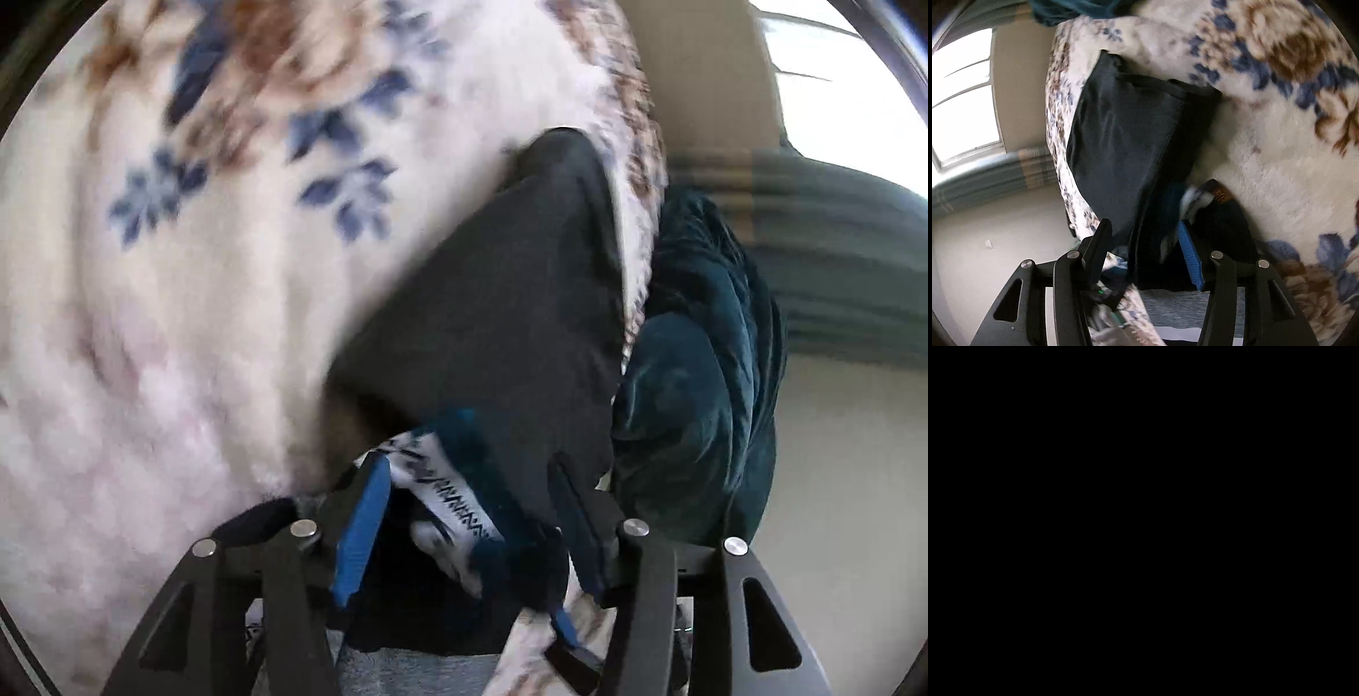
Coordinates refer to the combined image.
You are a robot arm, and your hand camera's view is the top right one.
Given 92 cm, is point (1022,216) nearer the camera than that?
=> no
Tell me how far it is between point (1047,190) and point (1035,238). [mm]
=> 616 mm
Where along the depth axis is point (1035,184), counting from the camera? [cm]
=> 163.0 cm
